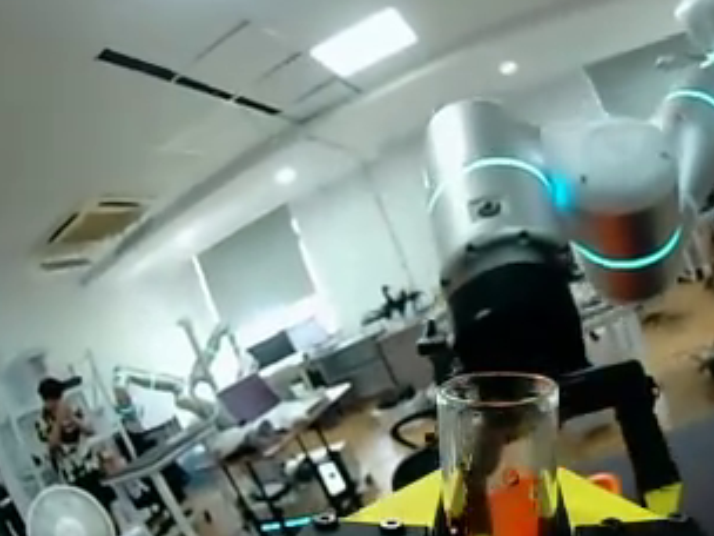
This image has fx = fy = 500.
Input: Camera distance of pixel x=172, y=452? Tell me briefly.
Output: About 2.90 m from the camera.
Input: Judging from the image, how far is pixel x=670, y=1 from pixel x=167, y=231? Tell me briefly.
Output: approx 5.09 m
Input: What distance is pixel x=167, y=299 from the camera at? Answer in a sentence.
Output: It's about 6.08 m away.
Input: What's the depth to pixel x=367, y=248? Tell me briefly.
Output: About 5.62 m from the camera.
